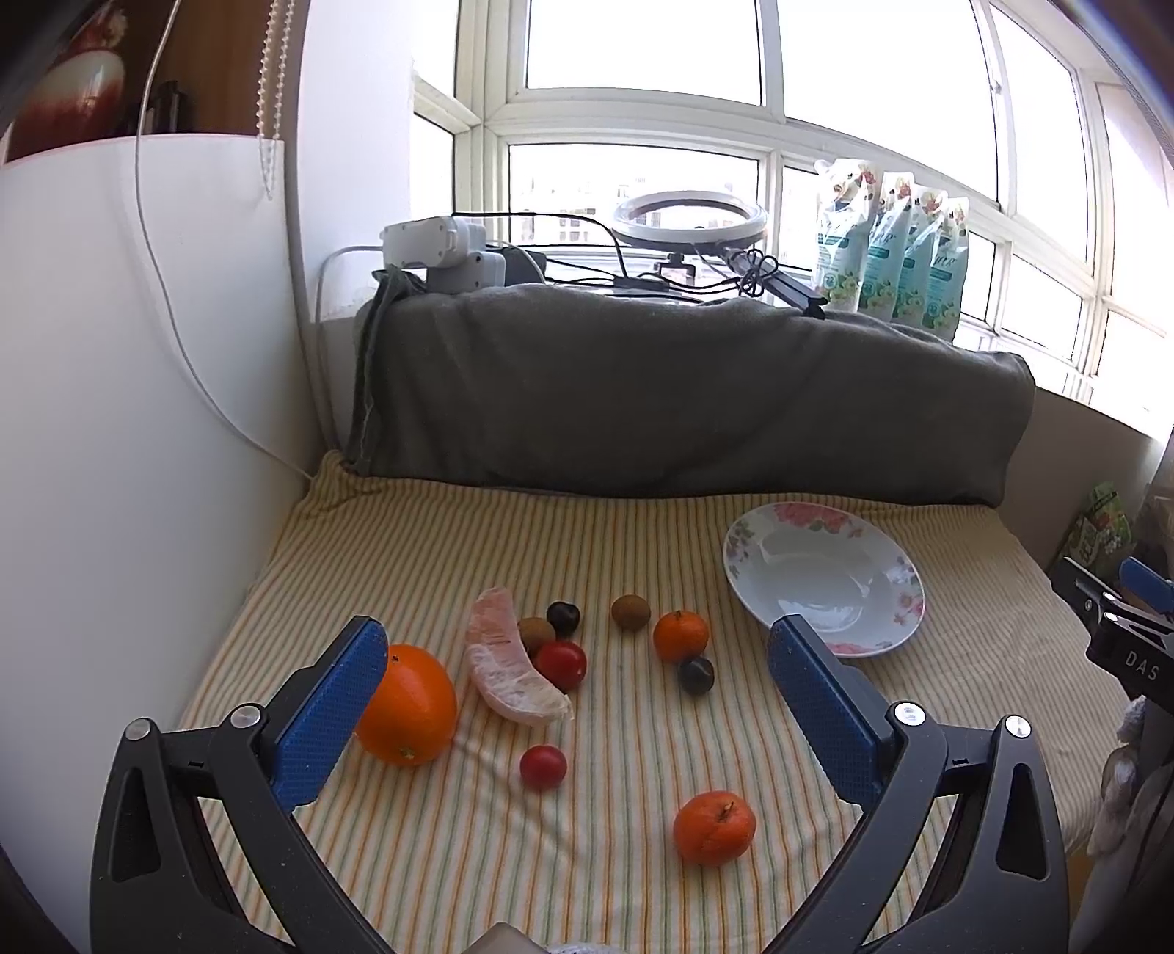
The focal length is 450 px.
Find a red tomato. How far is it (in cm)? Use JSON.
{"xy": [560, 660], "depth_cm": 26.2}
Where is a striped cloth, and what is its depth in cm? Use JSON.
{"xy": [442, 849], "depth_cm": 16.7}
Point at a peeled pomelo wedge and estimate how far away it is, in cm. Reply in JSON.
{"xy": [515, 690], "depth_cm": 24.1}
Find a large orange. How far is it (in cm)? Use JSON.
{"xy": [409, 720], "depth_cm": 19.3}
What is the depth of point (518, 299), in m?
0.35
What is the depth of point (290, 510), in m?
0.39
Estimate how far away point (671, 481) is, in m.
0.43
